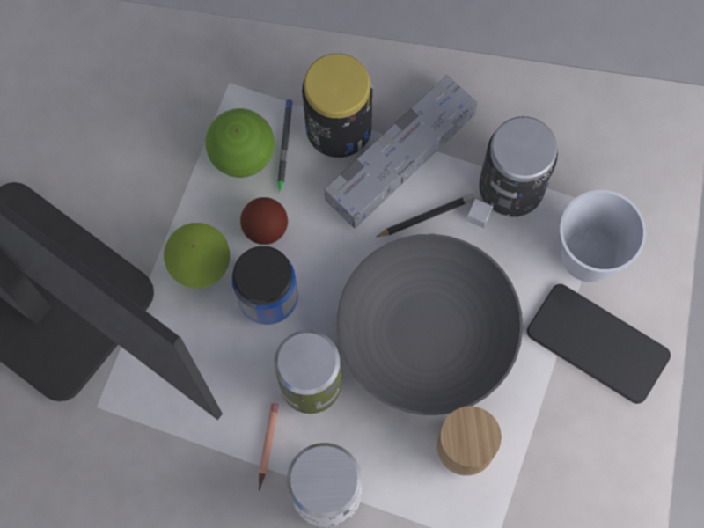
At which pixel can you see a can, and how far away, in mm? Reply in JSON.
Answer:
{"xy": [325, 484], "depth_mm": 1407}

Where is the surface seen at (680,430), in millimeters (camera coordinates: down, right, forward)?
(258, 508, 2211)

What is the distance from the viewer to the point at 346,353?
4.961 ft

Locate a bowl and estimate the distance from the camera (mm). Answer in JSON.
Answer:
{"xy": [429, 324], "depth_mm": 1558}

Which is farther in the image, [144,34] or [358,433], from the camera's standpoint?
[144,34]

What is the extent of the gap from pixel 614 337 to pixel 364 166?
1.080 ft

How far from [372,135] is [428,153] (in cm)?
7.2

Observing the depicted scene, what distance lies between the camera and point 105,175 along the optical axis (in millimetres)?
1611

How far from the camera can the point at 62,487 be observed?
59.73 inches

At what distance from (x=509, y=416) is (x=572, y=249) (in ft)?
0.657

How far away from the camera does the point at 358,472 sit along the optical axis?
141.2 cm

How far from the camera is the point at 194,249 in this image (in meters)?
1.518

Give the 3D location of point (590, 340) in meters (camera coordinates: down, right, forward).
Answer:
(0.082, 0.259, 1.548)

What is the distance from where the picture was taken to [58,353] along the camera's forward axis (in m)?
1.546

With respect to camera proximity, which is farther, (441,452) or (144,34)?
(144,34)

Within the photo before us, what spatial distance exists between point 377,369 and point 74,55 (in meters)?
0.509

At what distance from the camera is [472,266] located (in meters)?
1.554

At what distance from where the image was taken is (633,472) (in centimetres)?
151.8
